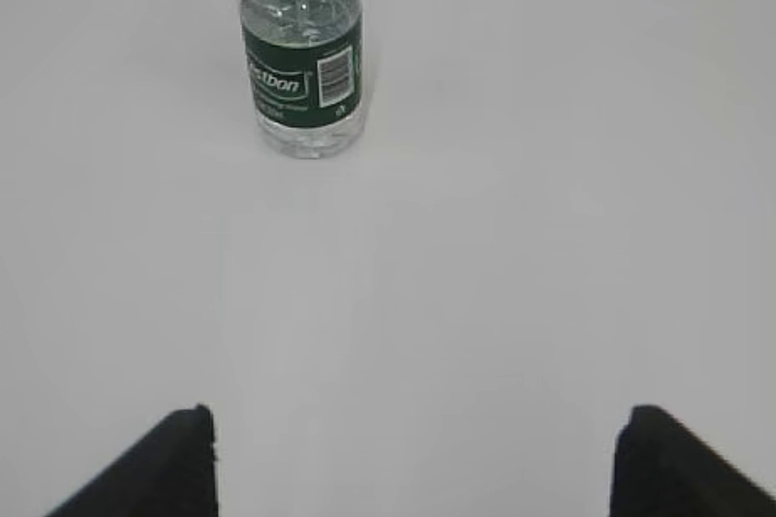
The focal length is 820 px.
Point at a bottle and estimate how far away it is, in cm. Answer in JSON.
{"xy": [301, 32], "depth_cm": 38.4}
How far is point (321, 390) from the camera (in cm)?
36.9
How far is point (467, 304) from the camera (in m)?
0.40
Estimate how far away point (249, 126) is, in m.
0.47
